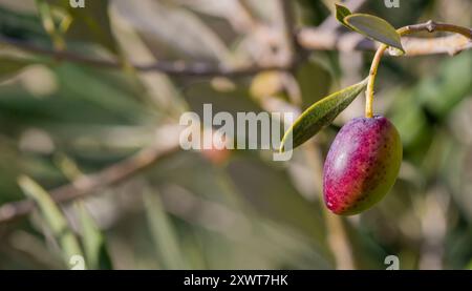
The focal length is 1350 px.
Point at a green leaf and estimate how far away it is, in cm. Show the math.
Location: (52, 219)
Edges: (24, 175), (77, 255)
Size in pixels = √((77 − 24)² + (255 − 175)²) = 96 px
True size ≈ 2.8 cm
Distance = focal length × true size / size in pixels = 1350 × 2.8 / 96 = 39.4 cm
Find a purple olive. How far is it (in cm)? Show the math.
Location: (361, 165)
Edges: (337, 213), (385, 118)
Size in pixels = √((385 − 337)² + (213 − 118)²) = 106 px
True size ≈ 2.3 cm
Distance = focal length × true size / size in pixels = 1350 × 2.3 / 106 = 29.3 cm
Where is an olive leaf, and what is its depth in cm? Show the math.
Location: (320, 116)
Edges: (280, 147), (367, 79)
Size in pixels = √((367 − 280)² + (147 − 79)²) = 110 px
True size ≈ 2.4 cm
Distance = focal length × true size / size in pixels = 1350 × 2.4 / 110 = 29.5 cm
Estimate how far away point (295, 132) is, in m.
0.293
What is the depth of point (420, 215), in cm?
53.4
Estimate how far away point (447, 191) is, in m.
0.537
